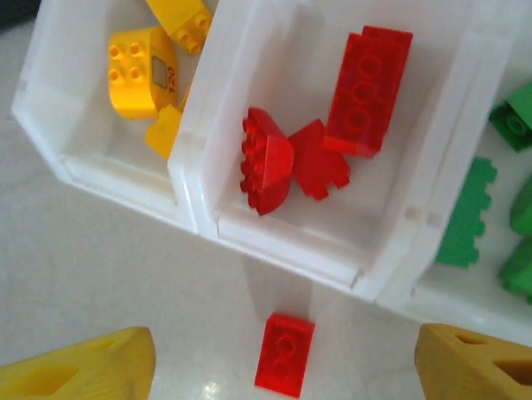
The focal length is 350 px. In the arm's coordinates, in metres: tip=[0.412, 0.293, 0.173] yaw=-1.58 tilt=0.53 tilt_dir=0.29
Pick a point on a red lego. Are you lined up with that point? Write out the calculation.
Red lego: at (281, 367)
Spot straight below the gripper: (318, 279)
Error right in the picture ≈ -0.026 m
Error up in the picture ≈ -0.062 m
Picture right, in the arm's axes = (cos(yaw), sin(yaw)) = (cos(-1.58), sin(-1.58)) = (-0.009, -1.000)
Picture up, in the arm's axes = (-sin(yaw), cos(yaw)) = (1.000, -0.009)
Move = error right × picture right + error up × picture up = -0.026 × (-0.009, -1.000) + (-0.062) × (1.000, -0.009) = (-0.062, 0.027) m
New position = tip + move = (0.412, 0.293) + (-0.062, 0.027) = (0.350, 0.320) m
Distance to move = √((-0.062)² + 0.027²) = 0.068 m
Lined up (within 0.02 m)? 0.068 ≥ 0.02, so no
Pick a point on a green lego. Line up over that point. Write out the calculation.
Green lego: at (531, 119)
Spot straight below the gripper: (318, 279)
Error right in the picture ≈ 0.119 m
Error up in the picture ≈ 0.089 m
Picture right, in the arm's axes = (cos(yaw), sin(yaw)) = (cos(-1.58), sin(-1.58)) = (-0.009, -1.000)
Picture up, in the arm's axes = (-sin(yaw), cos(yaw)) = (1.000, -0.009)
Move = error right × picture right + error up × picture up = 0.119 × (-0.009, -1.000) + 0.089 × (1.000, -0.009) = (0.088, -0.120) m
New position = tip + move = (0.412, 0.293) + (0.088, -0.120) = (0.500, 0.173) m
Distance to move = √(0.088² + (-0.120)²) = 0.149 m
Lined up already (within 0.02 m)? 0.149 ≥ 0.02, so no
